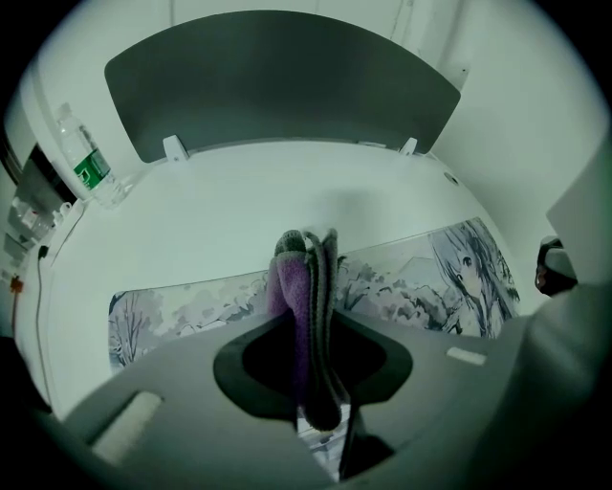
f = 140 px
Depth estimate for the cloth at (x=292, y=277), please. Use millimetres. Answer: 97 millimetres from the camera.
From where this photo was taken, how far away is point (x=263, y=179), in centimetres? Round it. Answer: About 21 centimetres from the camera.
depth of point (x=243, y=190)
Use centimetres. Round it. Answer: It's 19 centimetres away.
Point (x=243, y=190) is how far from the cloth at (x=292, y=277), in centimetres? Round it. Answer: approx 16 centimetres
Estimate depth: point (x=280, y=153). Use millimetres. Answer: Its depth is about 254 millimetres.
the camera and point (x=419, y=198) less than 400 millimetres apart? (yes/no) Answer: Yes.
